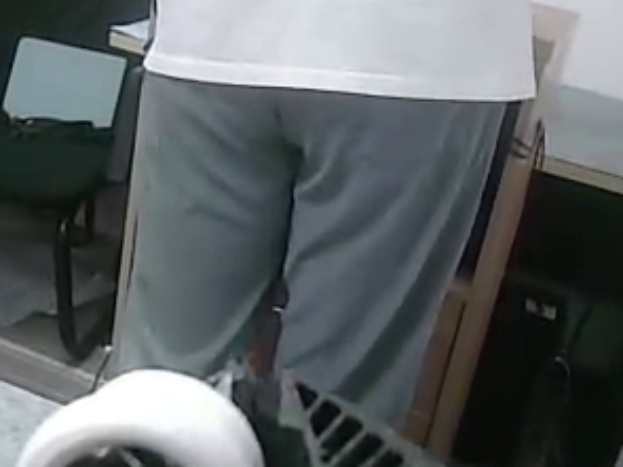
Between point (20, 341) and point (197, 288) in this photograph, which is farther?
point (20, 341)

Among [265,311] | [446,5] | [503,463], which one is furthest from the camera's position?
[503,463]

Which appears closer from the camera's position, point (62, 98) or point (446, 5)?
point (446, 5)

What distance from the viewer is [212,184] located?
90.6 centimetres

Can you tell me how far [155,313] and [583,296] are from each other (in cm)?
81.2

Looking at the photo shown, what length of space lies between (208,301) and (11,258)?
118.9 cm

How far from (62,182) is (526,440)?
0.941 metres

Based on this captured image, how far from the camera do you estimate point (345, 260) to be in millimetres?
907

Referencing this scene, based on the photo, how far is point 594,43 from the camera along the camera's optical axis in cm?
158.5

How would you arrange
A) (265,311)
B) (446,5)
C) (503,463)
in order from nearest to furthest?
(446,5) < (265,311) < (503,463)

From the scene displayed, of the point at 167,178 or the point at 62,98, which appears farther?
the point at 62,98

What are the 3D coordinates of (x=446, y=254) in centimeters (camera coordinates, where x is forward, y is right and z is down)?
(93.1, 13.2, 2.1)

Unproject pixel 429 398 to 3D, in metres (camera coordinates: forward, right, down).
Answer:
(1.404, 0.174, 0.242)

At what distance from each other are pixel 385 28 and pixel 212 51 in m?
0.154

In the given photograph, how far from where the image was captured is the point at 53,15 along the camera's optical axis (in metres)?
1.830

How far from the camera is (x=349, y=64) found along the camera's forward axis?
0.797 metres

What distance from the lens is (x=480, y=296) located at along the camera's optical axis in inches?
52.23

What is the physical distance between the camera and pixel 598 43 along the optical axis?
1583 mm

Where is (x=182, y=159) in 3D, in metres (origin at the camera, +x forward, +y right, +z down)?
(0.903, -0.122, -0.070)

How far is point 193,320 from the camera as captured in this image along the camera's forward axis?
98.9cm

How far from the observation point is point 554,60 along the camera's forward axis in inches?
47.28

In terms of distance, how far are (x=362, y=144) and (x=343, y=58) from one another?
8.5 cm

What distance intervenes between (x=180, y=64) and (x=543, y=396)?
1.026m
